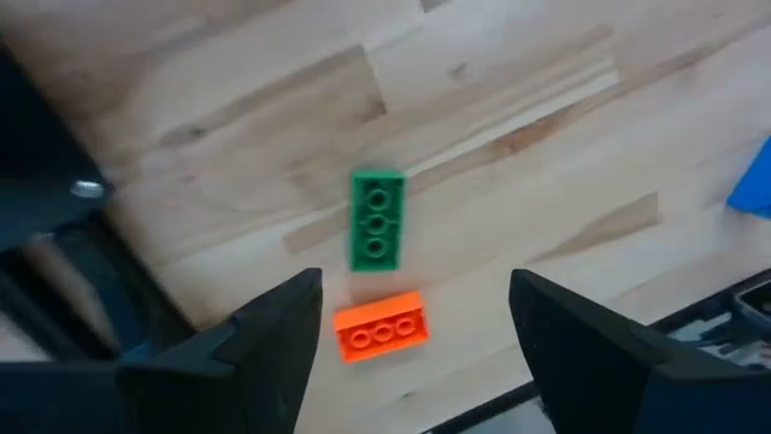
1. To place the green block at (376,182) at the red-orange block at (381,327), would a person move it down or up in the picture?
down
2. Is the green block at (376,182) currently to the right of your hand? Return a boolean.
false
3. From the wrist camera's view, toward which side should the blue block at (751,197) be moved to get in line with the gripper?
left
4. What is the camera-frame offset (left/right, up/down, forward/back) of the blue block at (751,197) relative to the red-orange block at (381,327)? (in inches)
right 11.3 inches, then up 3.8 inches, then forward 0.6 inches
